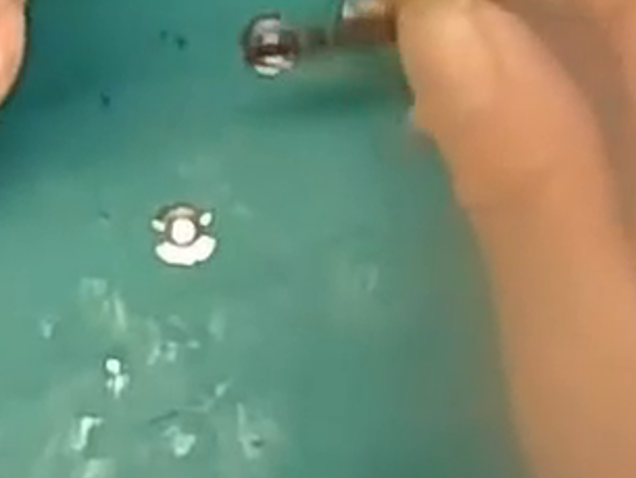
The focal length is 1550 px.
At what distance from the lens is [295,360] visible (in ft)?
0.899

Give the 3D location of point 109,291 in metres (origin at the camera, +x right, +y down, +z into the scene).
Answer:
(-0.036, 0.009, 0.276)

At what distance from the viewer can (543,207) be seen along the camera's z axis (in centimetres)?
20.9

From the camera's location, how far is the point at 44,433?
273 millimetres

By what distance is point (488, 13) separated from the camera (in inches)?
8.10

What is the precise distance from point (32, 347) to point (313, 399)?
0.161 feet

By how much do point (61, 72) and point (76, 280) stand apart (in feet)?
0.121

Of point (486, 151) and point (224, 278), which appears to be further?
point (224, 278)

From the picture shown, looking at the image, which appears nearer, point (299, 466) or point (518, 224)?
point (518, 224)

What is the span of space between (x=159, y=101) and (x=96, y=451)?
62 mm

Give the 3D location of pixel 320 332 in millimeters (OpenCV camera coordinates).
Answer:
(0, 17, 275)

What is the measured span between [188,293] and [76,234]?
2.2 cm

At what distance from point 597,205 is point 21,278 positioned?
0.373 ft

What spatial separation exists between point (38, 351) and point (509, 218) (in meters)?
0.100

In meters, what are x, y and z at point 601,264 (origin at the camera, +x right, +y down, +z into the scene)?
(0.038, 0.003, 0.206)

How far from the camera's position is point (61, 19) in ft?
0.923

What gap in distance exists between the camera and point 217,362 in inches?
10.78

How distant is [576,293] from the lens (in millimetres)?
208

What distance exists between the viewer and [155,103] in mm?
280

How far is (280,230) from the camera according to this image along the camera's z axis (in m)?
0.276

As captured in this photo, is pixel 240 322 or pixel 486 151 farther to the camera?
pixel 240 322
